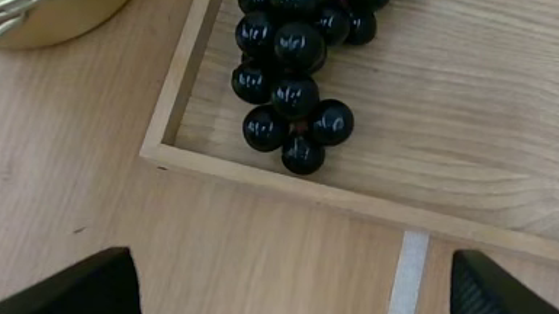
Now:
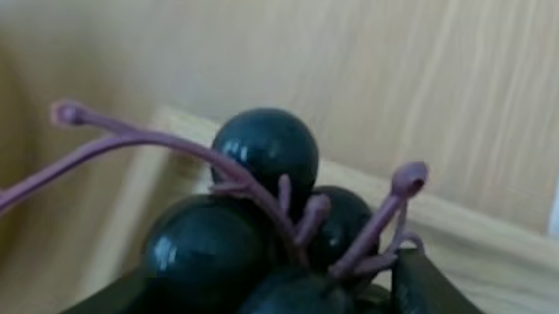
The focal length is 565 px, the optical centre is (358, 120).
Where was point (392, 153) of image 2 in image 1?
out of view
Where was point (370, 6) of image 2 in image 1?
out of view
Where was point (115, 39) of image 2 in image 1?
out of view
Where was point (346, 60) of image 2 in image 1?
out of view
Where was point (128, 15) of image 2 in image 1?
out of view
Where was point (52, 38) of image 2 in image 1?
out of view
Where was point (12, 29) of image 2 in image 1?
out of view
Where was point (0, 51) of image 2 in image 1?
out of view
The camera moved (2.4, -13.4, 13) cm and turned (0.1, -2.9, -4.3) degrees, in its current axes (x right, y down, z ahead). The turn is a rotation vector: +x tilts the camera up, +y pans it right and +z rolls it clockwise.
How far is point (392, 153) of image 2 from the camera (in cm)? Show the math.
Same point in image 1: out of view, so can't triangulate
Depth ≈ 18.8 cm
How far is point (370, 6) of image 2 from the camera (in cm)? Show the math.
Same point in image 1: out of view, so can't triangulate
Depth ≈ 20.3 cm
